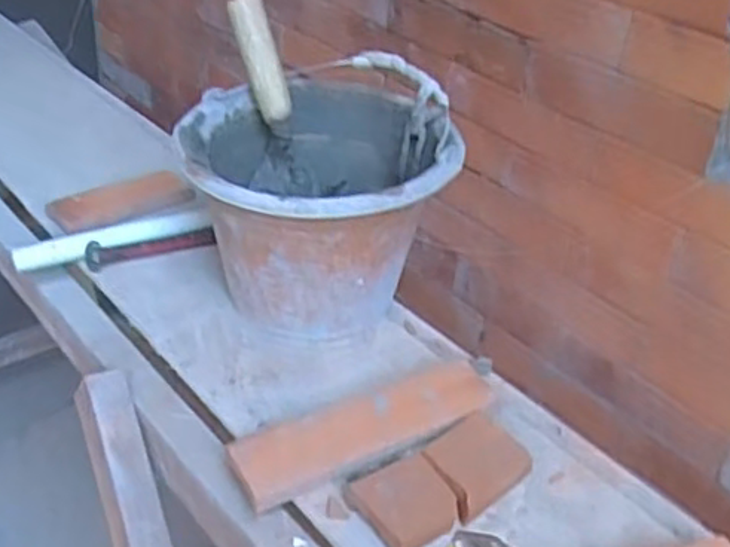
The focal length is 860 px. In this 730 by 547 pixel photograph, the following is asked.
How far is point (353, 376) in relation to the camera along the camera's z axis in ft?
2.47

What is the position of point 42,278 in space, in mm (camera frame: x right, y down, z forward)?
(-324, 5, 850)

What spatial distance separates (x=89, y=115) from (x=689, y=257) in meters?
0.76

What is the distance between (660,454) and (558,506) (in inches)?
15.70

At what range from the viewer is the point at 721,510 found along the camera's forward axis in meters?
0.95

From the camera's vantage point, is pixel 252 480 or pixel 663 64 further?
pixel 663 64

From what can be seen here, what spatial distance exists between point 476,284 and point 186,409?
524 millimetres

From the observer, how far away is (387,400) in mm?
701

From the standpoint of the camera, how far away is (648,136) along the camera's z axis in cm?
87.5

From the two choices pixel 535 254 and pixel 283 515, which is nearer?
pixel 283 515

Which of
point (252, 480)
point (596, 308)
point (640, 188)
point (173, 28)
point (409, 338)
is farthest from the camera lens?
point (173, 28)

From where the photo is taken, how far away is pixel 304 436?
667mm

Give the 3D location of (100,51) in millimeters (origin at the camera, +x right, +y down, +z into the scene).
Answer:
(-558, -469, 1788)

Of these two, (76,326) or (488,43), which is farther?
(488,43)

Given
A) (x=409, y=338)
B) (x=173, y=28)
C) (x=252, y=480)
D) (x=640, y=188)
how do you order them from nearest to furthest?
(x=252, y=480)
(x=409, y=338)
(x=640, y=188)
(x=173, y=28)

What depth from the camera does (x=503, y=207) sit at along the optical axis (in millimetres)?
1061

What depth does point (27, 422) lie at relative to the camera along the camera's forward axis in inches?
77.84

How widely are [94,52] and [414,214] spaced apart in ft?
4.45

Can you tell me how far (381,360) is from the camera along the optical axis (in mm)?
771

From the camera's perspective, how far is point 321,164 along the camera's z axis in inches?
34.19

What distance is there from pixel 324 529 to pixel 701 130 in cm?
51.8

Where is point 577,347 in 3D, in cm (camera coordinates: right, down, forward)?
(25.5, 8.8, 104.6)

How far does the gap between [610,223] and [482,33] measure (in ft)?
0.86
